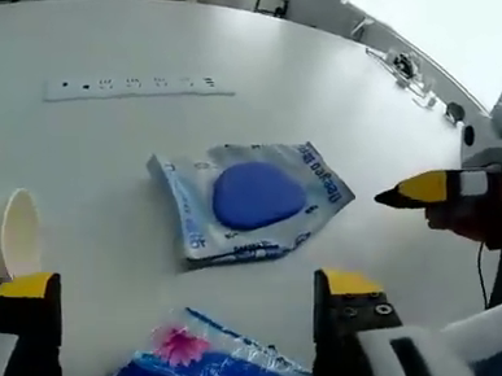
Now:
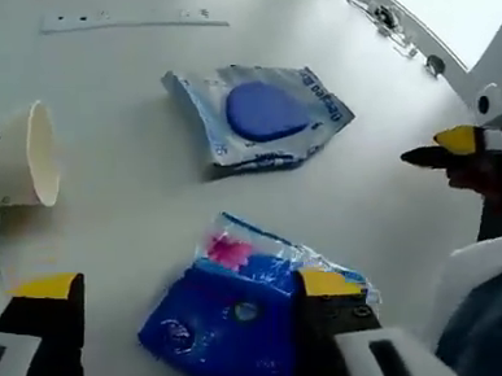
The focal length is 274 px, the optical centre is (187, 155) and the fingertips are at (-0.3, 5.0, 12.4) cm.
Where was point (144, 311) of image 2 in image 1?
out of view
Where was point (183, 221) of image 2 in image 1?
[148, 310]
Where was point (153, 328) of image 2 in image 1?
out of view
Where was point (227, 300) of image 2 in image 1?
out of view
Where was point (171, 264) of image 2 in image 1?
[127, 349]
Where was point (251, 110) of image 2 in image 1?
[239, 196]
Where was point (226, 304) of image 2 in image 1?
out of view
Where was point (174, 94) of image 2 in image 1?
[158, 180]
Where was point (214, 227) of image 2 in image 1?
[176, 320]
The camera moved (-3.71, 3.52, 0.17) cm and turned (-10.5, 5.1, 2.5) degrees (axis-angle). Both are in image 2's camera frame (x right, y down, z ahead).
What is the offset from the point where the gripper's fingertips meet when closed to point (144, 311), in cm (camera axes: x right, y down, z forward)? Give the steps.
In image 1: out of view, so can't triangulate
Depth ≈ 15.1 cm
Right of the camera ≈ -2.7 cm
Down from the camera ≈ 9.9 cm
From the fingertips = (right, down, depth) - fingertips = (-2.7, 9.9, 15.1) - (-0.3, 5.0, 12.4) = (-2.4, 4.9, 2.7) cm
Between the fingers? no
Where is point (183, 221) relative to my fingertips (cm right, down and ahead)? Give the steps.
In image 1: (148, 310)
Lens distortion: noticeable, but triangulation still works here
With the camera's turn undone = (148, 310) rotated by (10.5, -5.1, -2.5) degrees = (132, 253)
Shift in x = 132 - 183 = -51 px
Pixels from centre = 132 - 187 = -55 px
Depth = (focal length * move right - pixels from centre * move ahead) / shift = (274 * (-3.71) - (-55) * 0.17) / (-51) = (-1016.54 - (-9.35)) / (-51) = -1007.19 / (-51) = 19.7 cm
Right of the camera = (x - centre x) * depth / focal length = (183 - 187) * 19.7 / 274 = -0.3 cm
Down from the camera = (y - centre y) * depth / focal length = (221 - 155) * 19.7 / 274 = 4.7 cm
From the fingertips = (right, down, depth) - fingertips = (-0.3, 4.7, 19.7) - (-0.3, 5.0, 12.4) = (0.0, -0.3, 7.3) cm
Between the fingers? no
